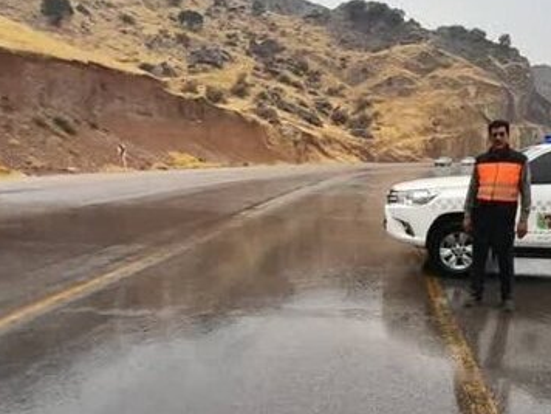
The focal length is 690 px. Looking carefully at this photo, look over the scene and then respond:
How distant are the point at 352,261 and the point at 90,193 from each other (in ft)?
43.5

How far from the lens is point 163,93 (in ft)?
159

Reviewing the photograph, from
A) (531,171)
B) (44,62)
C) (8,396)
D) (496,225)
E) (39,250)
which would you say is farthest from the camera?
(44,62)

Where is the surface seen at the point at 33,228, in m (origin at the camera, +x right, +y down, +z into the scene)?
(-4.15, 0.41, 12.72)

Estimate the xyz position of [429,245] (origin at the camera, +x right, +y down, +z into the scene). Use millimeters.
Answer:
(1997, 496, 8717)

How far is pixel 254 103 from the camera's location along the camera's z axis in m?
67.6

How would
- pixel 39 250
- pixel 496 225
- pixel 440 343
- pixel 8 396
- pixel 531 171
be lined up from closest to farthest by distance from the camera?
1. pixel 8 396
2. pixel 440 343
3. pixel 496 225
4. pixel 531 171
5. pixel 39 250

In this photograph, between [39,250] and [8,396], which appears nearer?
[8,396]

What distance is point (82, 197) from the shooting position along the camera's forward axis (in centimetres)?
1961

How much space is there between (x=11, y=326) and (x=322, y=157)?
61.5 m

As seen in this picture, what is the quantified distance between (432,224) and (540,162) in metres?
1.60

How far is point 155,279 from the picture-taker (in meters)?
8.27

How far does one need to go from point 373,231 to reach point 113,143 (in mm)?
30734

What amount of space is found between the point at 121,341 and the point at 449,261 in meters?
4.52

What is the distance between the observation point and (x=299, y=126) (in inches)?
2624

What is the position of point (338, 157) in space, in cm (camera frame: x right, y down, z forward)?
(645, -502, 7013)

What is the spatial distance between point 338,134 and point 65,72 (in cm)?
3931

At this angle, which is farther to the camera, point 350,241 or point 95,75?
point 95,75

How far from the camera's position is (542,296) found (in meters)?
7.51

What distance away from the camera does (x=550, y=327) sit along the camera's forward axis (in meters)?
6.17

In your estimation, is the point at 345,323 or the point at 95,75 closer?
the point at 345,323

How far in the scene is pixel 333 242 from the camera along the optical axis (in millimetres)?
11823

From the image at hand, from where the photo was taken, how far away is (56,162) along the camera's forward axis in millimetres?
35573
